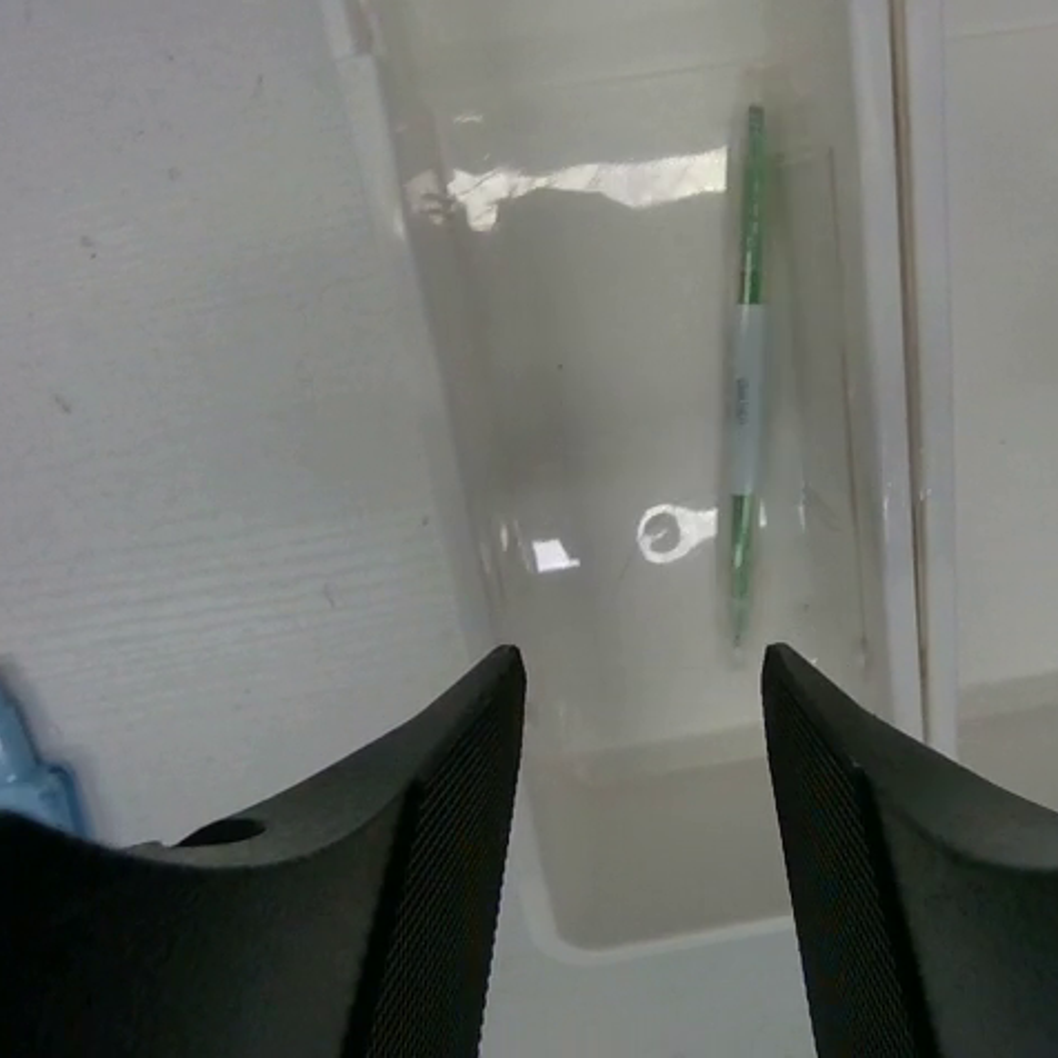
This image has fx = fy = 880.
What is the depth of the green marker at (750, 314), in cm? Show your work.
Actual size ≈ 13.8 cm
Endpoints: (738, 645), (758, 106)
Size in the image = √((758 - 738)² + (645 - 106)²) = 539 px
Depth = focal length · actual size / size in the image = 880 · 13.8 / 539 = 22.5 cm
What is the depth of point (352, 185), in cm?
20.4
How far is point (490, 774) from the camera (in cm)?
11.8
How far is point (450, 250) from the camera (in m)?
0.21
